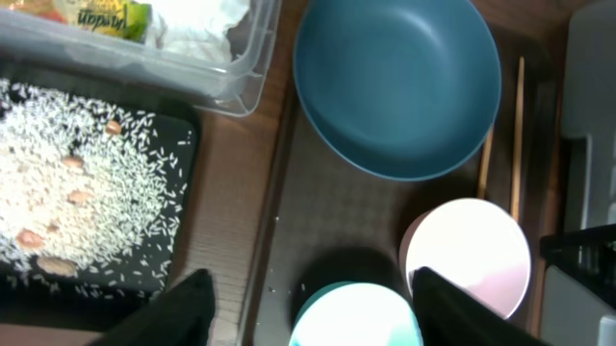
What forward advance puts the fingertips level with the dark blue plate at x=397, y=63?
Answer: About 27.8 centimeters.
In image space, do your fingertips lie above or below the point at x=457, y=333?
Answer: Above.
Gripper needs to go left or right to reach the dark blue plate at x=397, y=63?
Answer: Right.
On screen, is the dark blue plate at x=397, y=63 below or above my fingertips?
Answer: Above.
